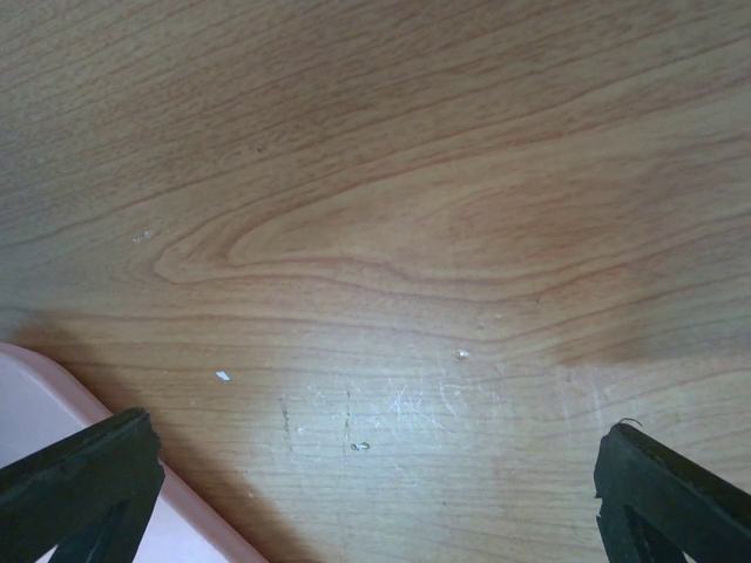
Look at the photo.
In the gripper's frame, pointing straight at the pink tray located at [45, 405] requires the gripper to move down.
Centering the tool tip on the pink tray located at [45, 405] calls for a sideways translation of 0.107 m to the left.
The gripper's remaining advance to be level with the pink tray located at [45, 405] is 0.040 m.
